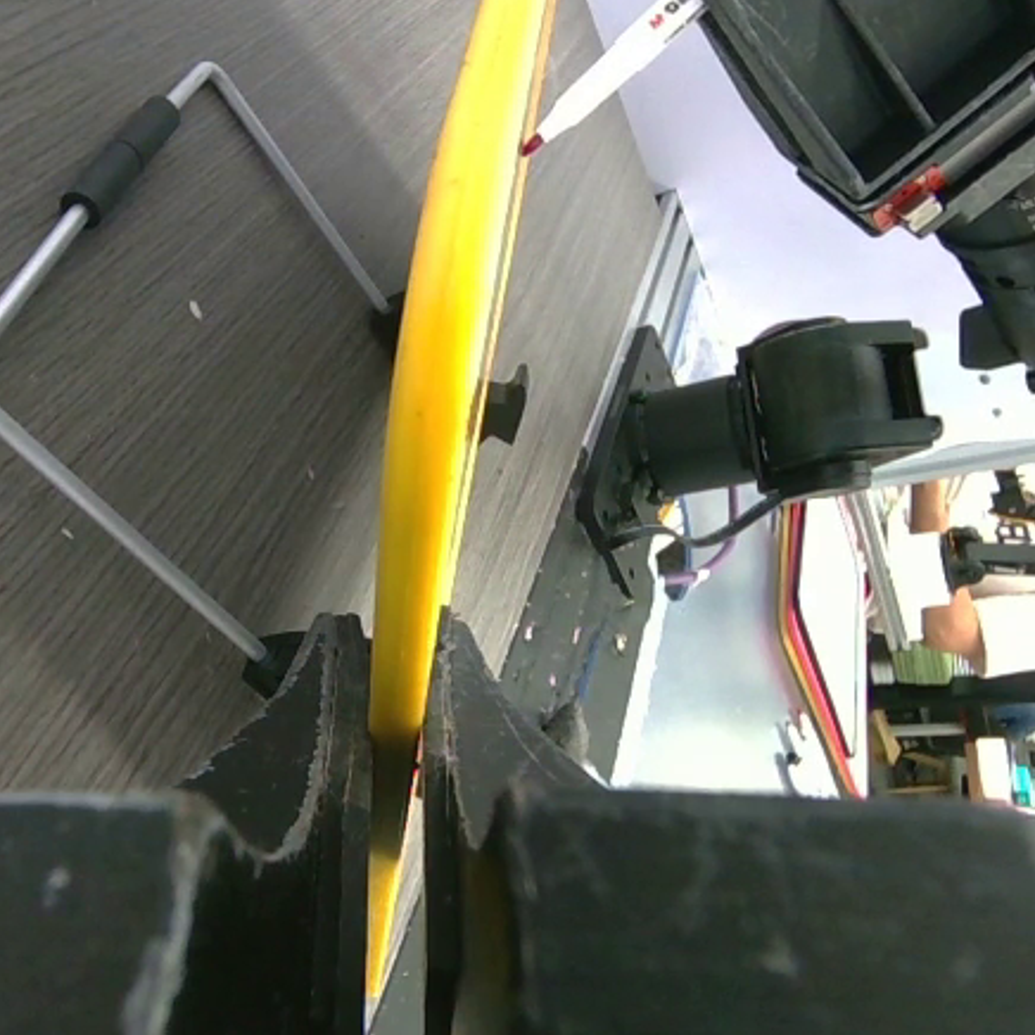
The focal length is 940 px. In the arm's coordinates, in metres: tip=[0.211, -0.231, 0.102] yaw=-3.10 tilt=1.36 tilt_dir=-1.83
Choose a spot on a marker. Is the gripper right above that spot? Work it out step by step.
Marker: at (680, 8)
Going straight down, the gripper lands at: (40, 688)
Error right in the picture ≈ 0.073 m
Error up in the picture ≈ 0.171 m
Picture right, in the arm's axes = (cos(yaw), sin(yaw)) = (cos(-3.10), sin(-3.10)) = (-0.999, -0.042)
Picture up, in the arm's axes = (-sin(yaw), cos(yaw)) = (0.042, -0.999)
Move = error right × picture right + error up × picture up = 0.073 × (-0.999, -0.042) + 0.171 × (0.042, -0.999) = (-0.066, -0.174) m
New position = tip + move = (0.211, -0.231) + (-0.066, -0.174) = (0.145, -0.405) m
Length of the move = √((-0.066)² + (-0.174)²) = 0.186 m
Lined up (within 0.02 m)? 0.186 ≥ 0.02, so no
